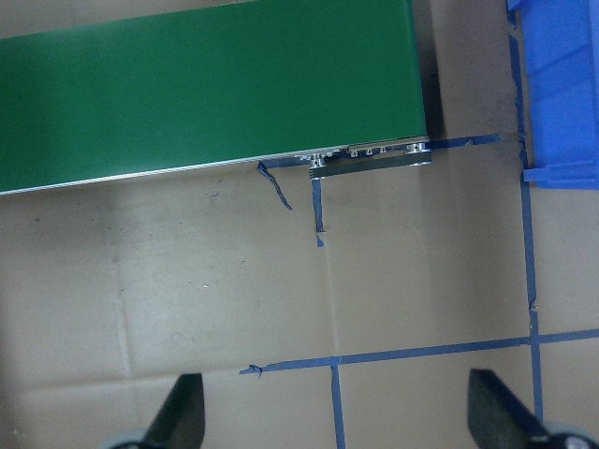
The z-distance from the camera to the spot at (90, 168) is 43.5 cm.
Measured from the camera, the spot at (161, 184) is 50.7 cm away.
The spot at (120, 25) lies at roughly 42.7 cm from the camera.
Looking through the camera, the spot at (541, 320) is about 51.4 cm away.
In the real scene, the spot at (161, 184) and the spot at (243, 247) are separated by 12.0 cm, point to point.
